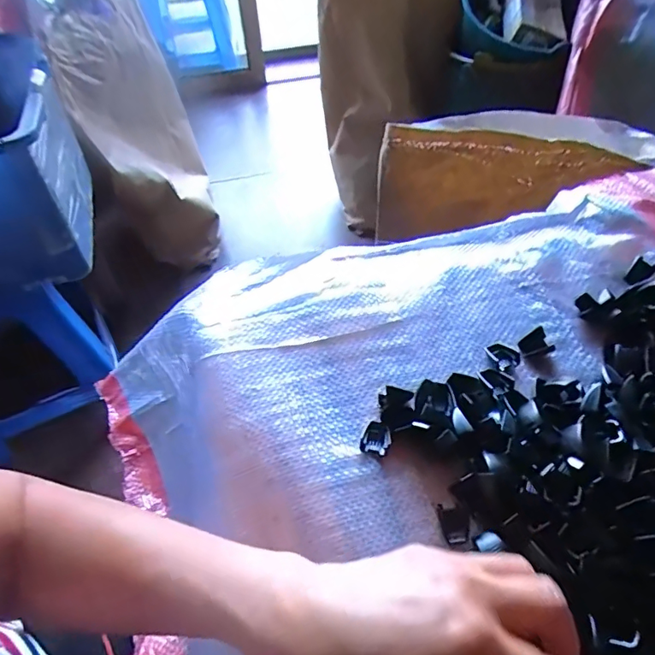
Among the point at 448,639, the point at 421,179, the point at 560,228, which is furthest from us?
the point at 421,179

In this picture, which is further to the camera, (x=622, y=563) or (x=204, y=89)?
(x=204, y=89)

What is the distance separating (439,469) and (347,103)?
1300 mm

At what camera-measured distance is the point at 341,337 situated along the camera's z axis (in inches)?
15.07

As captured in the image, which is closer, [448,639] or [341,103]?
[448,639]

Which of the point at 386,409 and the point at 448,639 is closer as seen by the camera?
the point at 448,639

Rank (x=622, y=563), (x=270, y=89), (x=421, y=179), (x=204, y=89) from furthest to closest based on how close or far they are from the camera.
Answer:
(x=270, y=89), (x=204, y=89), (x=421, y=179), (x=622, y=563)

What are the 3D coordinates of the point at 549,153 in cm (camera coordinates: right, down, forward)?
(27.9, -21.9, 62.2)

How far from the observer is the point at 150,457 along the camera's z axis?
44.5cm

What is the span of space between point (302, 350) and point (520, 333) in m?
0.17

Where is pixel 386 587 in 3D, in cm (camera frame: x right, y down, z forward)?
(2.6, 11.2, 21.4)

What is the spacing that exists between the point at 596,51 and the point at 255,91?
4.033ft

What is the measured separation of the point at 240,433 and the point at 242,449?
1.1 cm

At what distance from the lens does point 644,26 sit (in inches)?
40.56

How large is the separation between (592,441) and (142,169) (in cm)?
112.6

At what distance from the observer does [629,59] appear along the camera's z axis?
1029 mm

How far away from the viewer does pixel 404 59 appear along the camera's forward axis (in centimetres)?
131.5

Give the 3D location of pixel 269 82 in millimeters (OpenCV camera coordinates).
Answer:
(-231, -980, 1981)

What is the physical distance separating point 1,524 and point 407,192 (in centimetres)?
54.6

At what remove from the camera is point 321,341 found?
38.1cm

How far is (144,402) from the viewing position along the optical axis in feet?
1.52

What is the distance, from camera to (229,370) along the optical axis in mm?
365

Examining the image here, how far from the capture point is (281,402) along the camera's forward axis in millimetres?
346
